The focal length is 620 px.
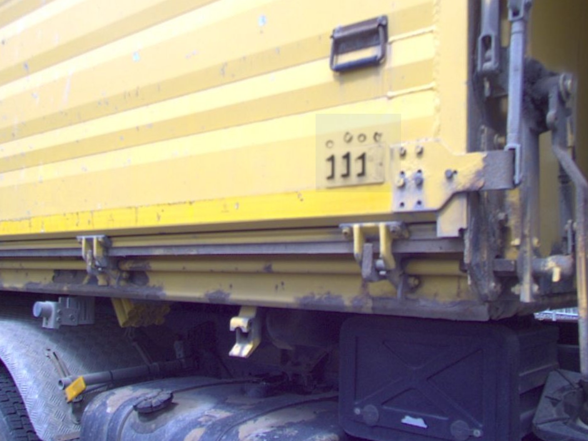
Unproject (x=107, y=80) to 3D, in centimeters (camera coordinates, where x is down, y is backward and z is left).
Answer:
(-35, -162, 48)

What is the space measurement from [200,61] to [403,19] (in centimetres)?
55

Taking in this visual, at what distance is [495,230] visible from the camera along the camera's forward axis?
3.35ft

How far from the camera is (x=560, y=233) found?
104 centimetres

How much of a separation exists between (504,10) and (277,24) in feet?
1.70

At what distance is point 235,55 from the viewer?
148cm

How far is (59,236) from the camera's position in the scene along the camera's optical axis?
238 cm

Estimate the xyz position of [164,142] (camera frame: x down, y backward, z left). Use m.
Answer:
(-0.23, -1.92, 0.40)

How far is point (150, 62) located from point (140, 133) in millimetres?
335

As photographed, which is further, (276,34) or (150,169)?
(150,169)

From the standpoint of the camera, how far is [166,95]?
1900 mm

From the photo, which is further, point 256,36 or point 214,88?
point 214,88

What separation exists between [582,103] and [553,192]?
34cm

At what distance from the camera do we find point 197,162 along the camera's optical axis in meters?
1.87

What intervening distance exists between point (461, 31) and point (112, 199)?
3.88 ft

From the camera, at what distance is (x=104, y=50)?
1.56 metres

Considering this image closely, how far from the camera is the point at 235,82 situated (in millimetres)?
1498

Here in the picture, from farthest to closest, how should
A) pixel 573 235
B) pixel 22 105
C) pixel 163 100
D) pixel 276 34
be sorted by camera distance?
pixel 163 100 > pixel 22 105 > pixel 276 34 > pixel 573 235

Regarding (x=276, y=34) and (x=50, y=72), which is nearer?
(x=276, y=34)

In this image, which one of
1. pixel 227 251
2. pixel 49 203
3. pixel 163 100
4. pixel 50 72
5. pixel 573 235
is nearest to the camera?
pixel 573 235

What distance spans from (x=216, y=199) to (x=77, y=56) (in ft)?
1.78

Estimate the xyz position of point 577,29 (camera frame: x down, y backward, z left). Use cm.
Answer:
(-38, -131, -57)

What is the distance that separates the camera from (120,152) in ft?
6.29
